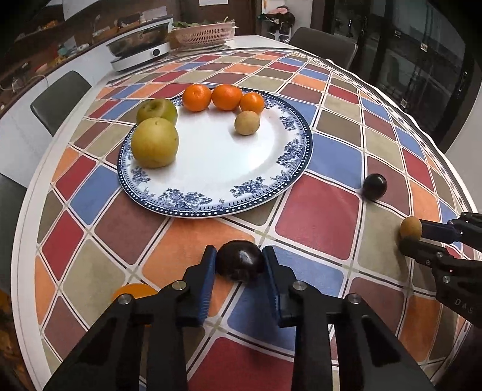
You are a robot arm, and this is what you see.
What does the small brown round fruit at (246, 124) measure across? Report lengths in centimeters. A rough figure will do. Just the number.

3

how far away is the small brown round fruit at (246, 124) from the camera in this shot
Report lengths in centimeters. A rough figure will do. Just the number.

18

Tell me how far into the scene the blue-patterned white plate at (221, 173) sits, measured from the camera. Report lengths in centimeters. A rough figure will do. Just the number.

17

So how far is the small brown round fruit at (246, 124) from the blue-patterned white plate at (221, 173)? Report lengths in centimeters. A rough figure will do. Just the number.

6

